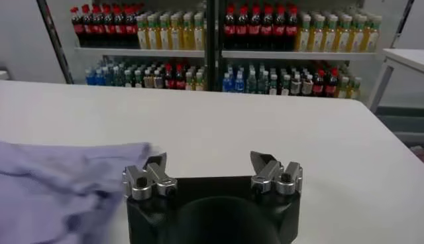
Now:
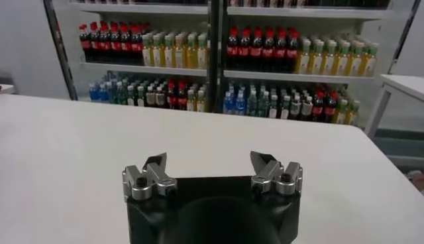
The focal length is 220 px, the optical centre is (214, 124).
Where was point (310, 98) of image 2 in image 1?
[310, 76]
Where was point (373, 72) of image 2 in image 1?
[375, 47]
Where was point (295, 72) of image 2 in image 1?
[295, 50]
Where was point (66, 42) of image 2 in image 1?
[58, 27]
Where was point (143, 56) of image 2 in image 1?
[138, 39]
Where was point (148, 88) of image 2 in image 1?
[146, 72]
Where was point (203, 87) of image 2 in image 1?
[201, 69]
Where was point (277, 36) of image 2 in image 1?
[276, 13]
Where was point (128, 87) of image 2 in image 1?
[125, 72]
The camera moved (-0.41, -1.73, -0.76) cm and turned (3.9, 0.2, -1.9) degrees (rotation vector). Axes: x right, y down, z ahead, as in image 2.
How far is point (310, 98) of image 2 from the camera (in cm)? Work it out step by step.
Match in image 1: (310, 76)
Lens distortion: small
With the camera's turn undone = (310, 76) rotated by (-3.9, -0.2, 1.9) degrees = (309, 95)
Parallax in y = 95 − 98 = -3 px, too small to triangulate
Depth ≈ 137.8 cm
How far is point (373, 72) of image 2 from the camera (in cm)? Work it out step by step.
Match in image 1: (375, 47)
Lens distortion: small
With the camera's turn undone = (375, 47) rotated by (-3.9, -0.2, 1.9) degrees = (373, 69)
Parallax in y = 69 − 72 = -3 px, too small to triangulate
Depth ≈ 126.8 cm
